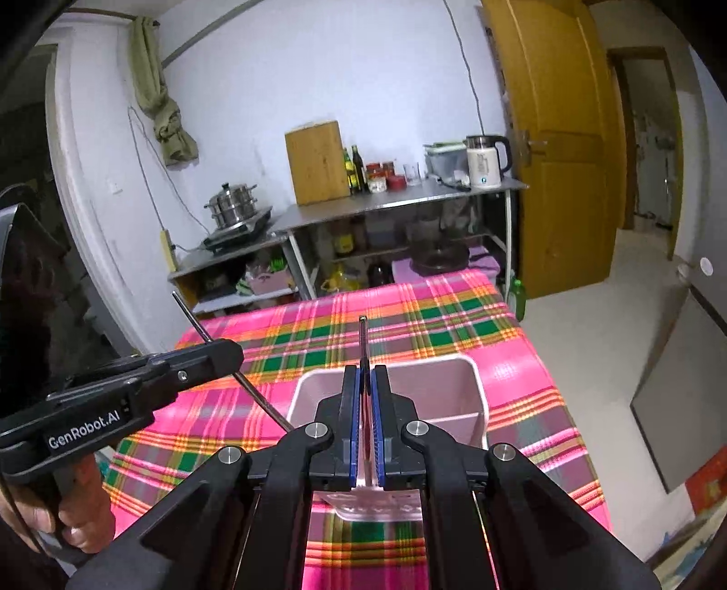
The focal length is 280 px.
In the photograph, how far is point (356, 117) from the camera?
1286 millimetres

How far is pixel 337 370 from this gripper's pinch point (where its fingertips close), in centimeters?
11.4

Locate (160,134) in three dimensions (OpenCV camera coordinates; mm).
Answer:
(-1184, -1004, 1081)

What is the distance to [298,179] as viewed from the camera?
1.448m

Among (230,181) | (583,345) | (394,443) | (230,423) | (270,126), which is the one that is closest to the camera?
(394,443)

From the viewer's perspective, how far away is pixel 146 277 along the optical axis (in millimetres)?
1094

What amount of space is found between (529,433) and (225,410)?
44.4cm

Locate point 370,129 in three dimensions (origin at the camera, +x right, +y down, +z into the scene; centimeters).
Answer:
(4.9, -96.7, 132.3)

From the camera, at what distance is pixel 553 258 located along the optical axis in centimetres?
132.1

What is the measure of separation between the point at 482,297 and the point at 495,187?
2.649 feet

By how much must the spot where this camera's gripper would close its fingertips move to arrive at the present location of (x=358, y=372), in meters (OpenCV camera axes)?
(-0.003, -0.009, -0.015)

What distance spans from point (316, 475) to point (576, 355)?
149.2cm

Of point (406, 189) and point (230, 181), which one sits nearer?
point (406, 189)

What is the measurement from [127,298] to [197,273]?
48.8cm

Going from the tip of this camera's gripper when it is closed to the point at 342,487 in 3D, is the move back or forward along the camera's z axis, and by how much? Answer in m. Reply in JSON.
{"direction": "back", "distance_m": 0.064}

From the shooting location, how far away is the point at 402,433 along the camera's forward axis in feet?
0.255

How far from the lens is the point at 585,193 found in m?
1.098

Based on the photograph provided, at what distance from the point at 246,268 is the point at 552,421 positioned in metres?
1.424

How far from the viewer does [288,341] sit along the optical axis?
20.54 inches

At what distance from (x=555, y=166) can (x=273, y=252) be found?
149.6 cm

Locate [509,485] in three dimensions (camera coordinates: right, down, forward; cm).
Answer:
(3.7, 4.6, 5.2)

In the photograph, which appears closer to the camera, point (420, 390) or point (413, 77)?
point (420, 390)

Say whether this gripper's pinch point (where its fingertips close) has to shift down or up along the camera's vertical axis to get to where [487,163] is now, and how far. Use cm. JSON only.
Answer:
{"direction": "up", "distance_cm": 63.8}

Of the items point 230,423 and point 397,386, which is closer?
point 397,386

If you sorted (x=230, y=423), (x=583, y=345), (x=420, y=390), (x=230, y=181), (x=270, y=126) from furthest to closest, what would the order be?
(x=230, y=181)
(x=270, y=126)
(x=583, y=345)
(x=230, y=423)
(x=420, y=390)

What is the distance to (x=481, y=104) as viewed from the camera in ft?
3.914

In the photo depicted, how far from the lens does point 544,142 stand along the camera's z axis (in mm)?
966
